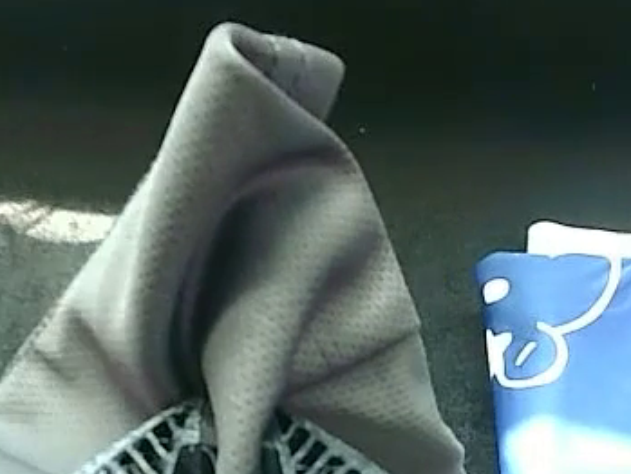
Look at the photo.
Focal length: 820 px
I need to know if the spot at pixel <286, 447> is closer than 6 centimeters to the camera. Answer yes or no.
no
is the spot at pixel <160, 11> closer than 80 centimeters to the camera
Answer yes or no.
yes
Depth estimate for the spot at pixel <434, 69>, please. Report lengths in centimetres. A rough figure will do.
Depth: 45 centimeters.
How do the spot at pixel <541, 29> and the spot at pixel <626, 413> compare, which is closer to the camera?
That would be the spot at pixel <626, 413>.
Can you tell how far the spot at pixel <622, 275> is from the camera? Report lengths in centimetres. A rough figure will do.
Estimated at 34 centimeters.
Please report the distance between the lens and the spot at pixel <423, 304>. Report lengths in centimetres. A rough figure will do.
Estimated at 38 centimeters.
